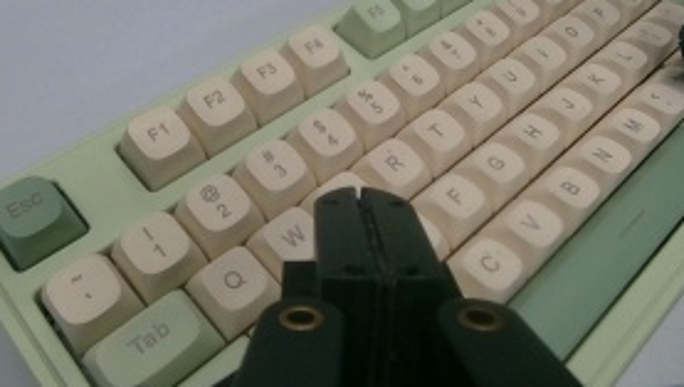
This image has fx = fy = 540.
pixel (383,215) depth (from camera):
0.090 m.
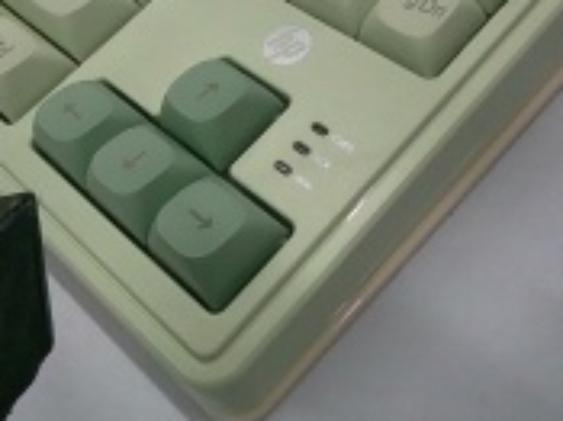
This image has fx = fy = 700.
pixel (156,223) depth (from camera):
0.118 m.
